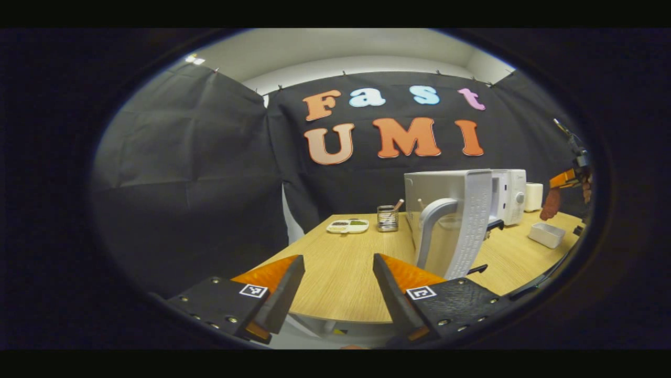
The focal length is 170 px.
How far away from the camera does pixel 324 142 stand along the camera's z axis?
1012 mm

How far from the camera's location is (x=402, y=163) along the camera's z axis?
35.58 inches

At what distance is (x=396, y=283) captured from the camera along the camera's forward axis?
0.091 meters

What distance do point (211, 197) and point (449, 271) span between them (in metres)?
0.935

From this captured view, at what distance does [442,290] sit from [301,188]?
44.35 inches

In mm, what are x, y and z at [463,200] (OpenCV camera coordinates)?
(129, 10, 134)

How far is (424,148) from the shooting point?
84.5 centimetres

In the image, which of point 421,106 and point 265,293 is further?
point 421,106

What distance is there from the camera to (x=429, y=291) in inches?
2.68

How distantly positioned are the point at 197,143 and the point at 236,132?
293 mm

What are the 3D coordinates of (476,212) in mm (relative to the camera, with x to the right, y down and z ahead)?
(147, 25, 129)

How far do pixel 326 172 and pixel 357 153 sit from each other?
238mm

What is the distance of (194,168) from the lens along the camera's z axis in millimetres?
595

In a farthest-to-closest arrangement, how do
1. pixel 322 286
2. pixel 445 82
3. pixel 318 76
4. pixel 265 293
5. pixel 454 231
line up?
pixel 318 76 → pixel 445 82 → pixel 322 286 → pixel 454 231 → pixel 265 293

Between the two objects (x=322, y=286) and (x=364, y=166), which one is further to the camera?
(x=364, y=166)

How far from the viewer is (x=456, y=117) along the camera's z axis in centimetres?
73.6

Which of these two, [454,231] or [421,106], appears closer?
[454,231]

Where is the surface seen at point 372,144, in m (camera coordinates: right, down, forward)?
(0.213, -0.317, 0.925)

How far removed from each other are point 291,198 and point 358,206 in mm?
463

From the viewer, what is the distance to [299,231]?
118.0 centimetres

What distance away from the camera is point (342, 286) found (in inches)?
11.73

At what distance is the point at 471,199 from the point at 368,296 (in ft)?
0.840

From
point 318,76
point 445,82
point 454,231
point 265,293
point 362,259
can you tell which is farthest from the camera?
point 318,76
